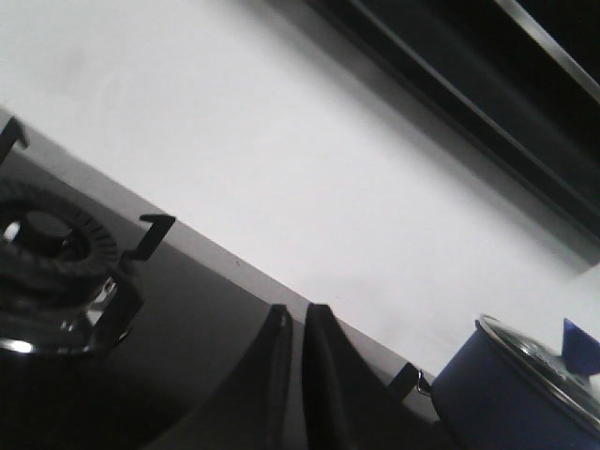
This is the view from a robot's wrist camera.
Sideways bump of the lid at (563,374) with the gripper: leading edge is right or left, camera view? Right.
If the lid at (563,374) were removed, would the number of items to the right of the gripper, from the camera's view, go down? Yes.
